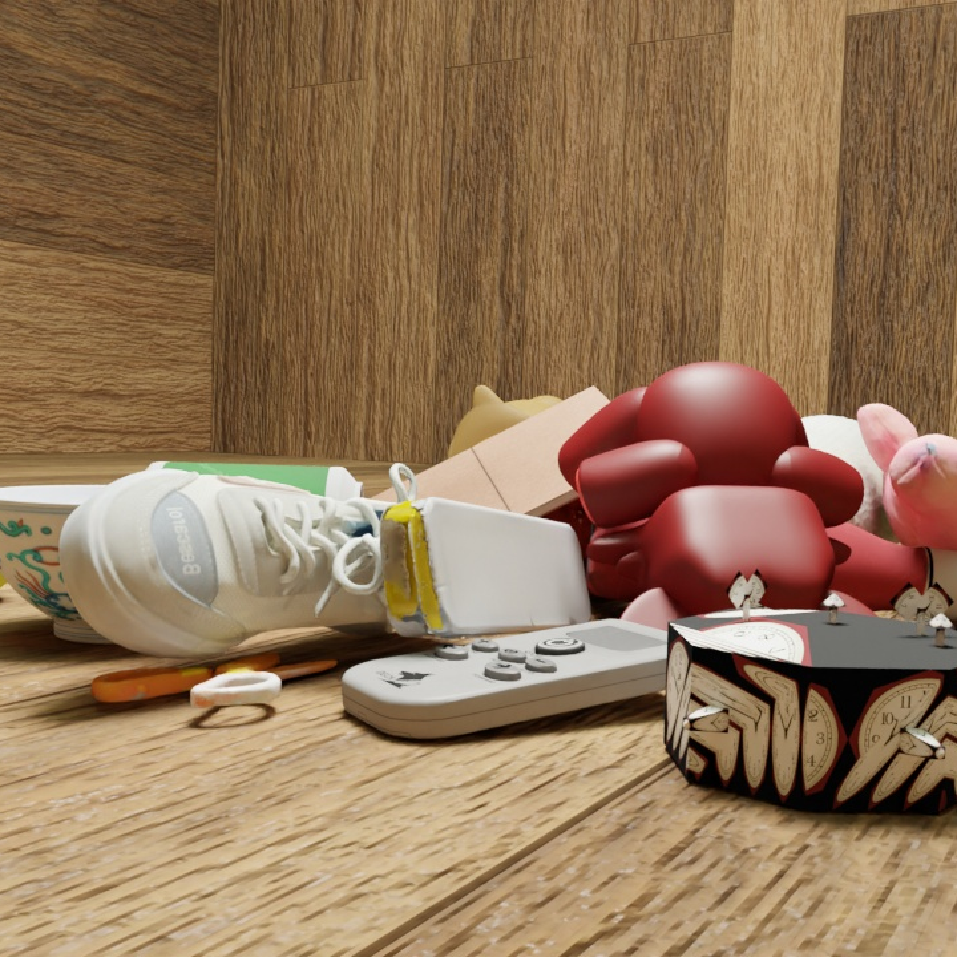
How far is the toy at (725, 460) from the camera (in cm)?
65.8
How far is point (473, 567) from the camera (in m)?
0.598
